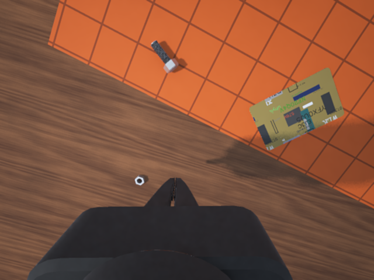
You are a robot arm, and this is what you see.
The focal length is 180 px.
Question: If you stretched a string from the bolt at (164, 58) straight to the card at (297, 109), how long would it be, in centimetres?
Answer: 14.6 centimetres.

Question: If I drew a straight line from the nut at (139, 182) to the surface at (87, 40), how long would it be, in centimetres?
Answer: 15.8 centimetres.

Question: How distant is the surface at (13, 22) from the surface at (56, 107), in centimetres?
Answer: 8.6 centimetres.

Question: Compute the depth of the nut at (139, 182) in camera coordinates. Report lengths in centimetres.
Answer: 20.7 centimetres.

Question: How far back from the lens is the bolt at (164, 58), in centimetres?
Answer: 16.7 centimetres.

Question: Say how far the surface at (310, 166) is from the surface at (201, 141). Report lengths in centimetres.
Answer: 12.7 centimetres.

